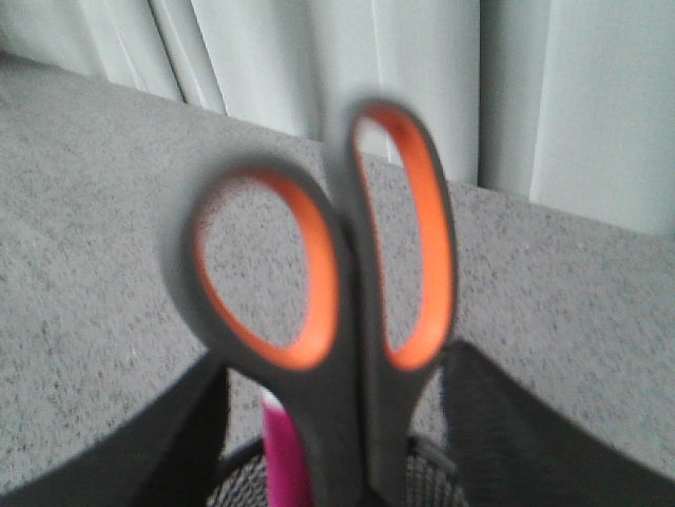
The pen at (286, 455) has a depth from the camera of 113 mm.
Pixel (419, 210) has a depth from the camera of 149 mm.
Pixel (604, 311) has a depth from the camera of 276 mm.
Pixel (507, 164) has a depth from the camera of 367 mm.
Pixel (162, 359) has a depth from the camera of 293 mm.
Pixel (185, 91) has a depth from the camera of 551 mm.
